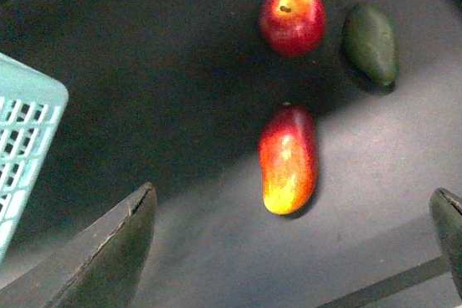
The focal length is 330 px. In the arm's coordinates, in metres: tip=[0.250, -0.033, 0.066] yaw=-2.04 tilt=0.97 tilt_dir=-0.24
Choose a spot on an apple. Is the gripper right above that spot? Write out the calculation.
Apple: pixel (292, 19)
Where the gripper would land: (354, 248)
Error right in the image: about -0.041 m
Error up in the image: about 0.236 m
Image right, in the arm's axes = (cos(yaw), sin(yaw)) = (cos(-2.04), sin(-2.04)) = (-0.452, -0.892)
Image up, in the arm's axes = (-sin(yaw), cos(yaw)) = (0.892, -0.452)
Move = error right * image right + error up * image up = -0.041 * (-0.452, -0.892) + 0.236 * (0.892, -0.452) = (0.229, -0.070) m
Target = tip + move = (0.250, -0.033) + (0.229, -0.070) = (0.479, -0.103) m
Distance to move = sqrt(0.229^2 + (-0.070)^2) = 0.239 m
Lined up (within 0.02 m)? 0.239 >= 0.02, so no
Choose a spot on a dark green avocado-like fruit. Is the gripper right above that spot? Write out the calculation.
Dark green avocado-like fruit: pixel (370, 43)
Where the gripper would land: (354, 248)
Error right in the image: about 0.039 m
Error up in the image: about 0.206 m
Image right, in the arm's axes = (cos(yaw), sin(yaw)) = (cos(-2.04), sin(-2.04)) = (-0.452, -0.892)
Image up, in the arm's axes = (-sin(yaw), cos(yaw)) = (0.892, -0.452)
Move = error right * image right + error up * image up = 0.039 * (-0.452, -0.892) + 0.206 * (0.892, -0.452) = (0.166, -0.128) m
Target = tip + move = (0.250, -0.033) + (0.166, -0.128) = (0.416, -0.161) m
Distance to move = sqrt(0.166^2 + (-0.128)^2) = 0.210 m
Lined up (within 0.02 m)? 0.210 >= 0.02, so no
